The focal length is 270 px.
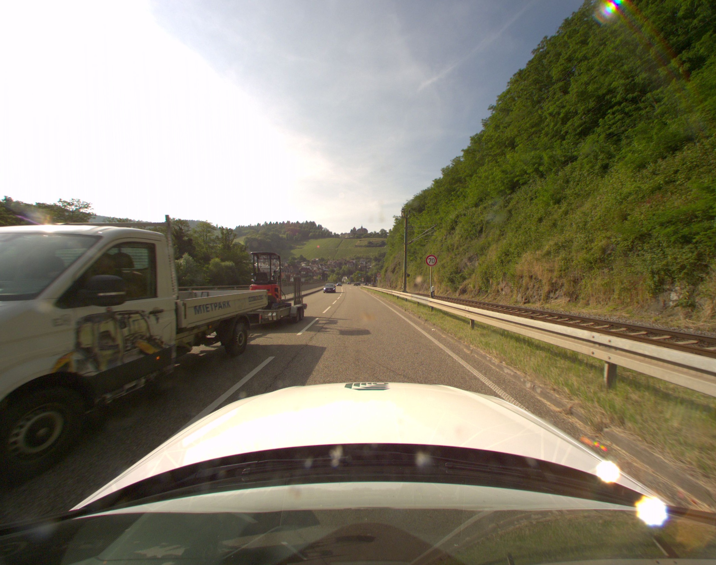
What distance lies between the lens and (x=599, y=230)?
14.7m

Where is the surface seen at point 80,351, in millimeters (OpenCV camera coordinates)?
(-2777, 681, 2636)

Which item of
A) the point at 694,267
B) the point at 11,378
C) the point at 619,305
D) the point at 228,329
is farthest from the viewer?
the point at 619,305

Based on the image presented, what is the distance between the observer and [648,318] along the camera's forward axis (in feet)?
34.6

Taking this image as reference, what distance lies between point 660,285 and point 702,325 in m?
2.33

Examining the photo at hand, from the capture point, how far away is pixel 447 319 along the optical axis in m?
8.74

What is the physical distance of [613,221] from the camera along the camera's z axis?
13310mm

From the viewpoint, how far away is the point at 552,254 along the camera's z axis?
1718cm

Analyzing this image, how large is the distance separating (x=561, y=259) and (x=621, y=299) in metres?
4.42

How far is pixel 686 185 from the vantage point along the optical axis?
11.0 meters

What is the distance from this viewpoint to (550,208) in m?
20.5

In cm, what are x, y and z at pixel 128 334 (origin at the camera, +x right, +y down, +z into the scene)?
(-268, 60, 306)

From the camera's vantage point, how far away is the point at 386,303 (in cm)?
1941

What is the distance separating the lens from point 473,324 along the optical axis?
23.7ft

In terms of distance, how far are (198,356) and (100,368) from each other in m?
1.62

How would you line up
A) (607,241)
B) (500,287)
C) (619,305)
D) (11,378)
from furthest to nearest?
(500,287) → (607,241) → (619,305) → (11,378)

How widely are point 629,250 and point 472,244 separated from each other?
66.9 feet

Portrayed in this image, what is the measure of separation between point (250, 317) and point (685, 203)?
1630cm

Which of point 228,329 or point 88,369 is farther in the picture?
point 228,329

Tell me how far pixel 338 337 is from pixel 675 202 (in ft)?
48.2

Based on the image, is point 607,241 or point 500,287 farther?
point 500,287

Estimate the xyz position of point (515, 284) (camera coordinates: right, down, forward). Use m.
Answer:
(11.57, 0.27, 20.39)
